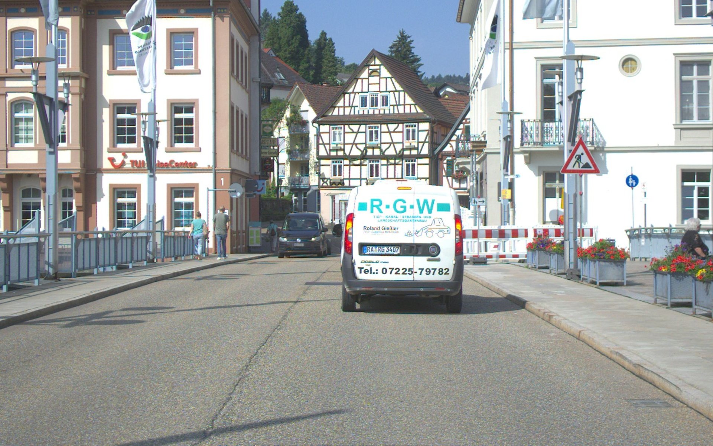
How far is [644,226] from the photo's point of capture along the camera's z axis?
42.0 m

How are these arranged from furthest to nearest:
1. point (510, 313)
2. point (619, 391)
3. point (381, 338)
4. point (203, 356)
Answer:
point (510, 313)
point (381, 338)
point (203, 356)
point (619, 391)

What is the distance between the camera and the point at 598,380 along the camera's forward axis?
11.4 metres

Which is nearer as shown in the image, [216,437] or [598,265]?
[216,437]

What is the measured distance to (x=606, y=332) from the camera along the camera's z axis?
48.0 feet

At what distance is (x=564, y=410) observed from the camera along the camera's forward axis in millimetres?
9632

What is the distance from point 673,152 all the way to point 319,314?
26.6 metres

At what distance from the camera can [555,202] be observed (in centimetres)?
4278

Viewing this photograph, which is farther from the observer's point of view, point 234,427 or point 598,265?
point 598,265

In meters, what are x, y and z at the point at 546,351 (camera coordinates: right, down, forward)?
(2.05, 1.41, 13.56)

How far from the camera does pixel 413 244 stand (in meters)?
17.7

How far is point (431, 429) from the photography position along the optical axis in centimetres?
875

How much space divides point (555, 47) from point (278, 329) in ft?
95.2

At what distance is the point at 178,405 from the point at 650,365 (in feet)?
14.6

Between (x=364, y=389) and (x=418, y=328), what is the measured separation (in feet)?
18.0

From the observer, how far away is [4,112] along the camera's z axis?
5292 centimetres

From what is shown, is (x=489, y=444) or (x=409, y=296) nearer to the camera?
(x=489, y=444)

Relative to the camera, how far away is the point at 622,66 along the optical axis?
42278 mm

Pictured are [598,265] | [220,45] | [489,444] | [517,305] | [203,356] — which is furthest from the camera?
[220,45]

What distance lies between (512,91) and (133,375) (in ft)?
93.8

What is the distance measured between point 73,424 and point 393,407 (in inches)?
93.4

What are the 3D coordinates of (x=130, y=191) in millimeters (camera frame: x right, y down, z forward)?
(-9397, -1131, 53561)

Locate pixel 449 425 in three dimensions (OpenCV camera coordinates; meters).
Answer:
(0.67, 1.43, 8.87)
